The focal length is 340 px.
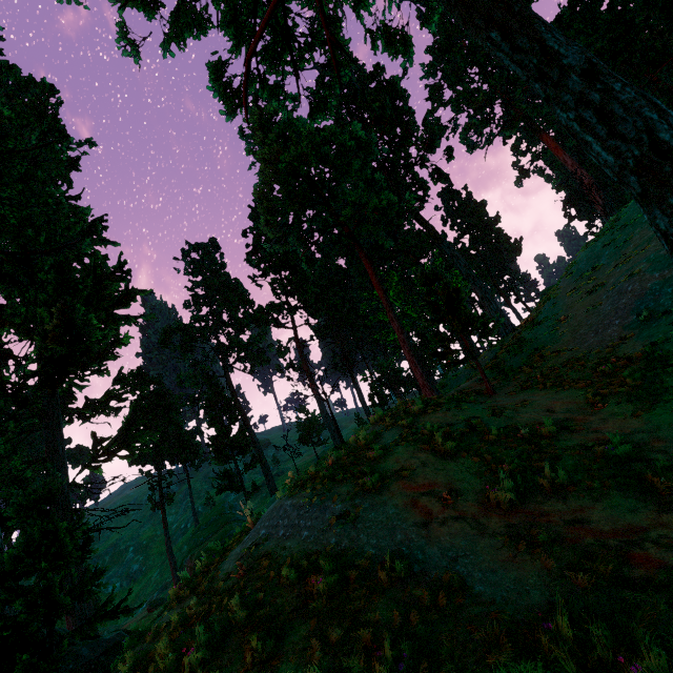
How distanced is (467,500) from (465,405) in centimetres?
571

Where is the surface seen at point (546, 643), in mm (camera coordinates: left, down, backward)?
(-2063, 3014, -3309)

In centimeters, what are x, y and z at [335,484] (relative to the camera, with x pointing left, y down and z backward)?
(1, 361, -822)

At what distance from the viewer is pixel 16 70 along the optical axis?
92.6 ft

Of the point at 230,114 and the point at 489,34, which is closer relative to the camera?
the point at 489,34

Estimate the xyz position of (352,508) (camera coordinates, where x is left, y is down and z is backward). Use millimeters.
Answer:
(-344, 3630, -7105)

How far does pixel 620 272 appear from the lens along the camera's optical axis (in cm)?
1496

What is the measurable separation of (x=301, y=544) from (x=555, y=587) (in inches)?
180

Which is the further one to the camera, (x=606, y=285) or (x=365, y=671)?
(x=606, y=285)

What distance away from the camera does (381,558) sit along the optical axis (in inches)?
221

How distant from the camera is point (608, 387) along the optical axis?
9984 millimetres

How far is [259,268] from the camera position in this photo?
3762 cm

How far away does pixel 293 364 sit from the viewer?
37.6m

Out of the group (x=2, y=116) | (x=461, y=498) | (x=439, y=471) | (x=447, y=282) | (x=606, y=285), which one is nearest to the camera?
(x=461, y=498)

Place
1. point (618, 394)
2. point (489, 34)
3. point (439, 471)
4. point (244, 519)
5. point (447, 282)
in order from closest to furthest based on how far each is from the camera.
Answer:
point (489, 34), point (439, 471), point (618, 394), point (447, 282), point (244, 519)

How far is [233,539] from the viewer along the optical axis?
11031 millimetres

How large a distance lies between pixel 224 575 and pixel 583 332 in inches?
622

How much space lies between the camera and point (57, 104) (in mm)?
29344

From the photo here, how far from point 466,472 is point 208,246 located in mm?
46278

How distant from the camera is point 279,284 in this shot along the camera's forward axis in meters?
35.8

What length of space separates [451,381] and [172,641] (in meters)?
20.8

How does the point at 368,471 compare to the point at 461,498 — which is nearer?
the point at 461,498

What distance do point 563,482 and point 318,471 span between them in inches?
217
